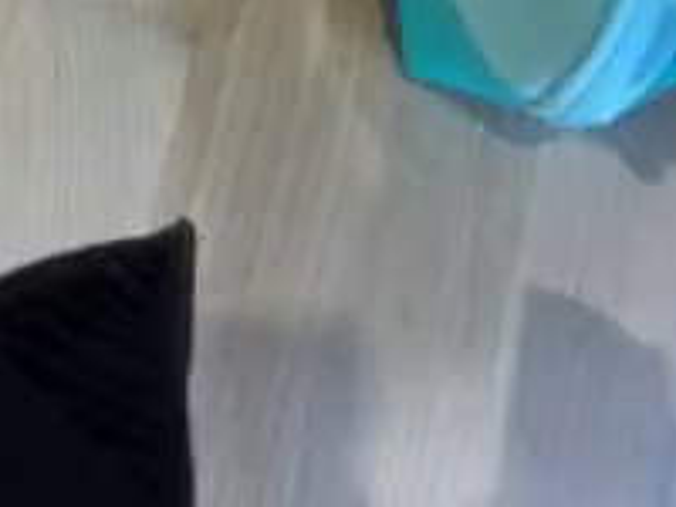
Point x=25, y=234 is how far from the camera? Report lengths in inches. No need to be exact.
About 12 in.
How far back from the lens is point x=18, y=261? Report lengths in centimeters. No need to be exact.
About 29 cm.
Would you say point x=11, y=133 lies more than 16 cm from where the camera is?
Yes.
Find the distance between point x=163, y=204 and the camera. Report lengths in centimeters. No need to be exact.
About 30 cm.
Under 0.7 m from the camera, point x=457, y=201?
Yes.
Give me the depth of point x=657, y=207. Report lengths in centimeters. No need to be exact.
About 33 cm.
